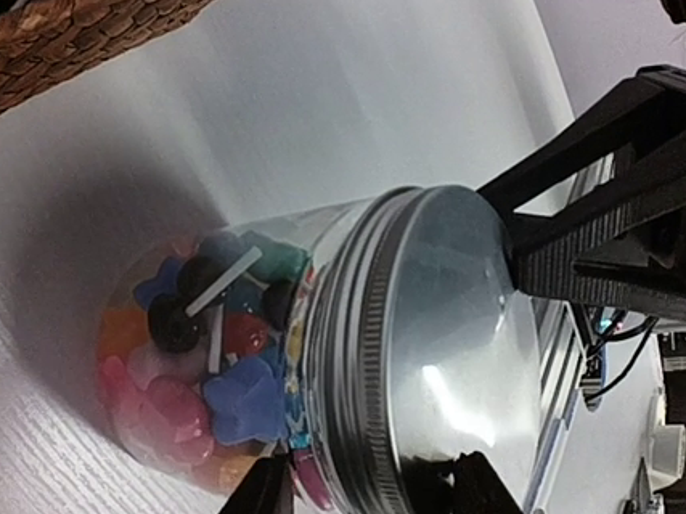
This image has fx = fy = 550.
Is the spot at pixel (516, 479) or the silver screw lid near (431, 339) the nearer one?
the silver screw lid near (431, 339)

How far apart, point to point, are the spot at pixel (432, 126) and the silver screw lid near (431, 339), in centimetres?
23.3 centimetres

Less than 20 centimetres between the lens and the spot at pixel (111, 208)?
yep

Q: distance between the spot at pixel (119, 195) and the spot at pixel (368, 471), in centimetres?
11.7 centimetres

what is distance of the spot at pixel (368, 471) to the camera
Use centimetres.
9.3 centimetres

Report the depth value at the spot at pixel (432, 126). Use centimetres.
31.4 centimetres

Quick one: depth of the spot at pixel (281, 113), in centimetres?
22.0 centimetres

